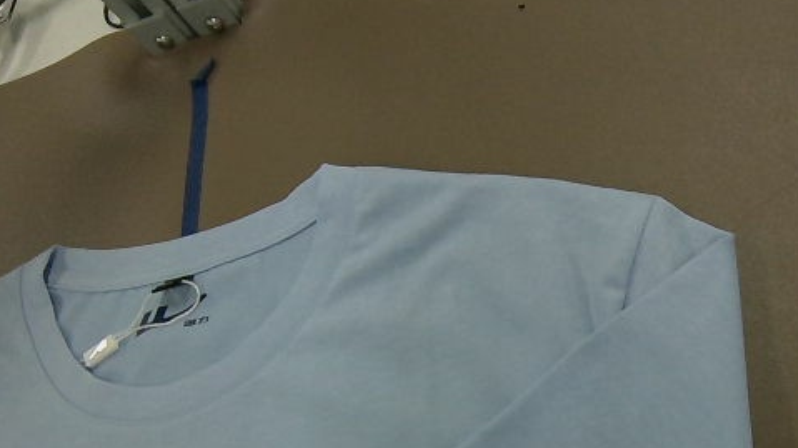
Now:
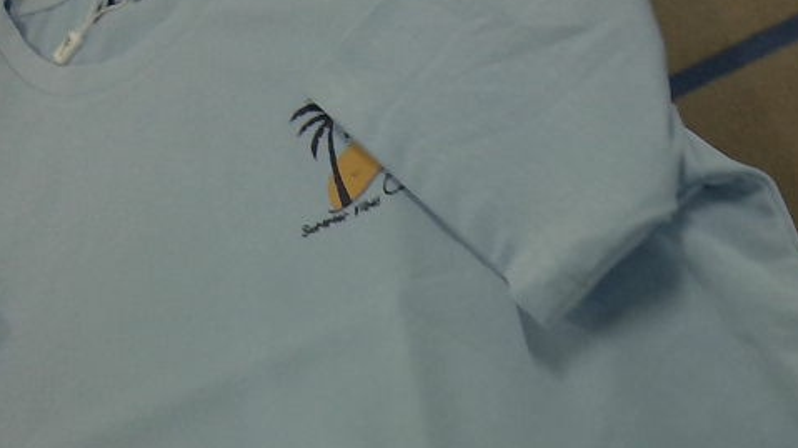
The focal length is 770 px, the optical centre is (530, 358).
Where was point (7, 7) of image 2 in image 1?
[46, 273]
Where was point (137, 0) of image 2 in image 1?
[188, 325]
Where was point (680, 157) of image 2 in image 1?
out of view
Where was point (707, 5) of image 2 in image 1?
out of view
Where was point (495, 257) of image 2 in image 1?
out of view
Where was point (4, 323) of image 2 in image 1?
out of view
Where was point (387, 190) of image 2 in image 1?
out of view
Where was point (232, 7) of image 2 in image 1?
[292, 380]
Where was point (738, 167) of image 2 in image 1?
out of view
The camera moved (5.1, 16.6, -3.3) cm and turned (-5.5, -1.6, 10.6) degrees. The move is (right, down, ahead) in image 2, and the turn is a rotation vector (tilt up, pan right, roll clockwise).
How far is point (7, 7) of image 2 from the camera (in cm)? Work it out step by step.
Match in image 1: (46, 273)
Lens distortion: small
With the camera's turn undone = (46, 273) rotated by (5.5, 1.6, -10.6) degrees = (57, 288)
Parallax in y = 288 - 7 = 281 px
Pixels from centre = 288 - 358 = -70 px
Depth = (focal length * move down - pixels from centre * move ahead) / parallax = (770 * 16.6 - (-70) * (-3.3)) / 281 = (12782 - 231) / 281 = 12551 / 281 = 44.7 cm
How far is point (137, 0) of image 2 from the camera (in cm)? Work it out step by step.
Match in image 1: (188, 325)
Lens distortion: small
With the camera's turn undone = (188, 325) rotated by (5.5, 1.6, -10.6) degrees = (205, 313)
Parallax in y = 313 - 0 = 313 px
Pixels from centre = 313 - 358 = -45 px
Depth = (focal length * move down - pixels from centre * move ahead) / parallax = (770 * 16.6 - (-45) * (-3.3)) / 313 = (12782 - 148.5) / 313 = 12633.5 / 313 = 40.4 cm
